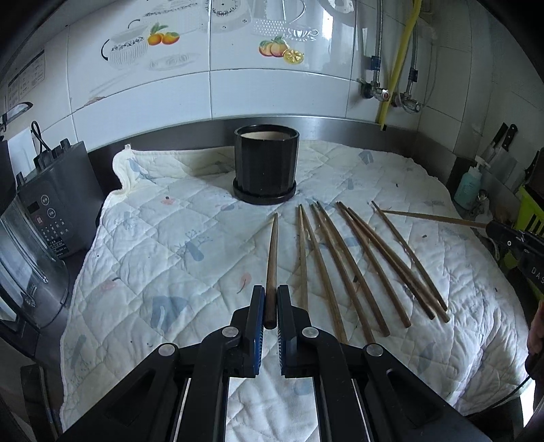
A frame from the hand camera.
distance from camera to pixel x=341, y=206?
The depth is 34 cm.
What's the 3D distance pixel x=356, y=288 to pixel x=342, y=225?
I get 11 cm.
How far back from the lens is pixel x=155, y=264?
That's 23 cm.
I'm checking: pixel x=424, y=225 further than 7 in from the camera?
yes
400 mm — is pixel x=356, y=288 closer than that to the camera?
yes
